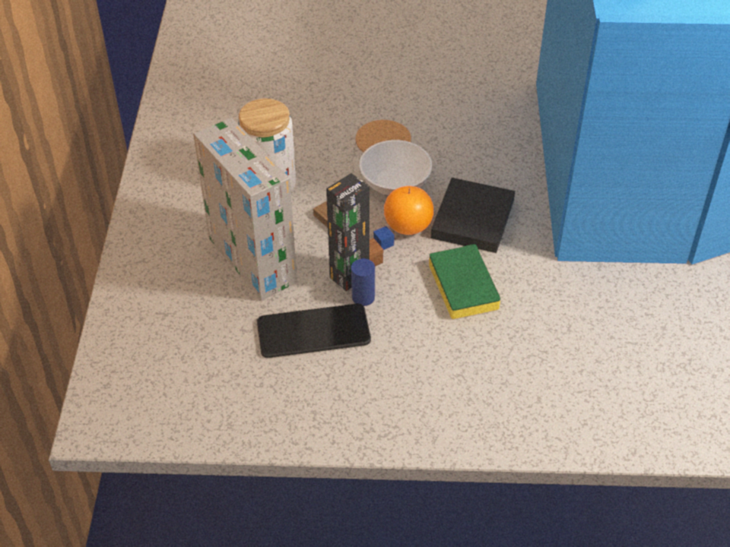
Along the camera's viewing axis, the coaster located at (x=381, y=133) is 1.9 meters out.
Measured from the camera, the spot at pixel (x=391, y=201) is 1.7 meters away.
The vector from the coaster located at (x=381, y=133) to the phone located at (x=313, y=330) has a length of 0.4 meters.
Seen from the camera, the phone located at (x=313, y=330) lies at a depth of 1.6 meters.
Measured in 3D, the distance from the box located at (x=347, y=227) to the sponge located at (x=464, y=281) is 0.2 meters.
